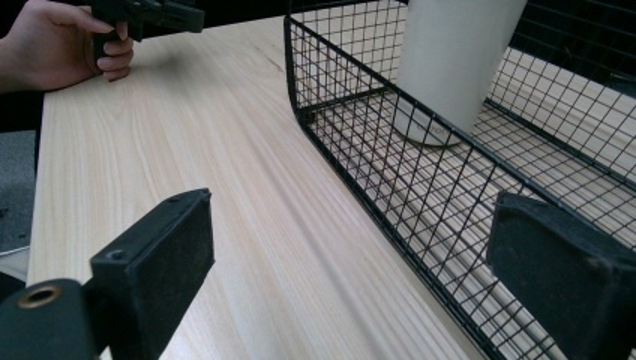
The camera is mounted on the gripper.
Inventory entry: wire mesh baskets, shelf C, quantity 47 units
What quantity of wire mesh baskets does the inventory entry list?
47 units

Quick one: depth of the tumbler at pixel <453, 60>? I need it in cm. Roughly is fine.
24

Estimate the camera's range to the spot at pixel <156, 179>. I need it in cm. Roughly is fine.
27

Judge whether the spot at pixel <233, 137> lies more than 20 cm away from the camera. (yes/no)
yes

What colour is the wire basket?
Black

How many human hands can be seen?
One

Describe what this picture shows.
A gripper's two dark jaws reach over a light wooden table towards a black wire basket holding a pale cylindrical container, while a hand holds a black device at the upper left.

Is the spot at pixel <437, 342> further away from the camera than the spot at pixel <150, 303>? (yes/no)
yes

